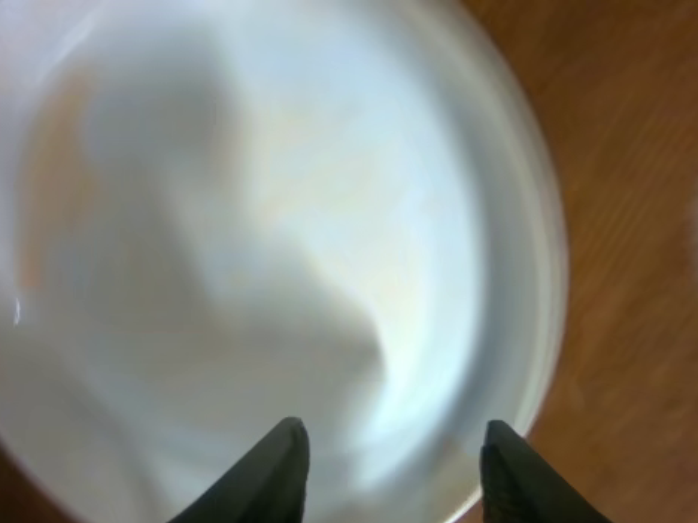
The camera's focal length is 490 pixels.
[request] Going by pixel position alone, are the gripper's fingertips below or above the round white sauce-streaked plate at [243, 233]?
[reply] below
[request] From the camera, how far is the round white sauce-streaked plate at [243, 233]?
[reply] 14 centimetres
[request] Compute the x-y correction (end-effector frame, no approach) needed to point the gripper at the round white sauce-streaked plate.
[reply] 4 centimetres to the left, 2 centimetres up
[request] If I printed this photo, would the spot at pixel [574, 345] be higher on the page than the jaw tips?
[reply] yes
